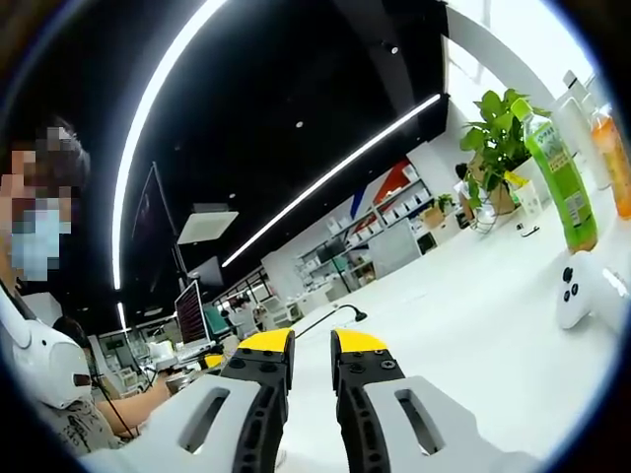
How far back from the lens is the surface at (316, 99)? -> The camera is 236.3 centimeters from the surface at (316, 99).
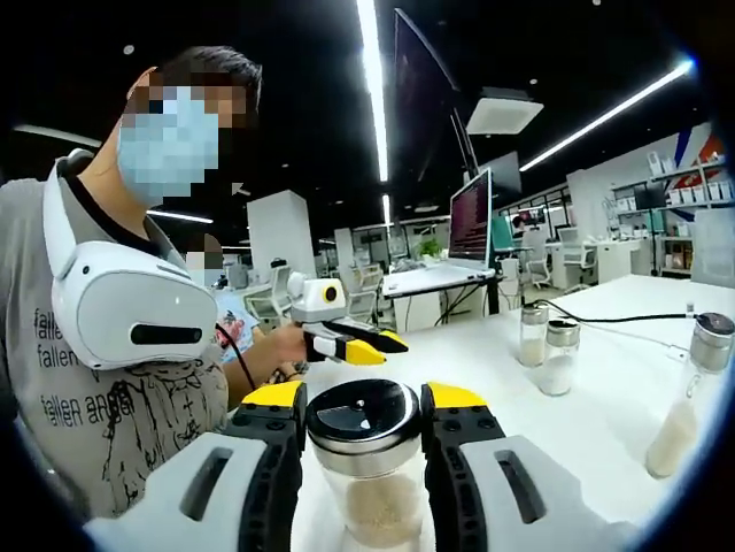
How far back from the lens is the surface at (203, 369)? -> The camera is 20.5 centimeters from the surface at (203, 369).
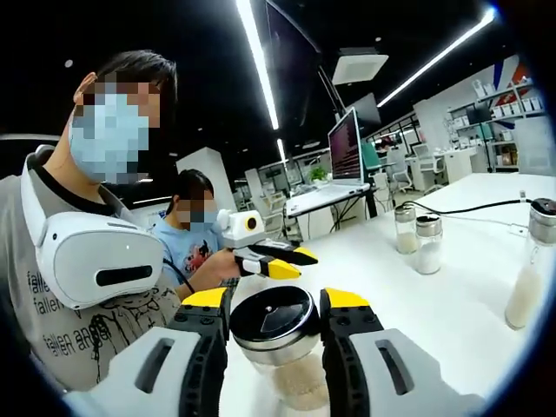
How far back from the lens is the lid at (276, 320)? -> The camera is 9.1 centimeters from the lid at (276, 320).
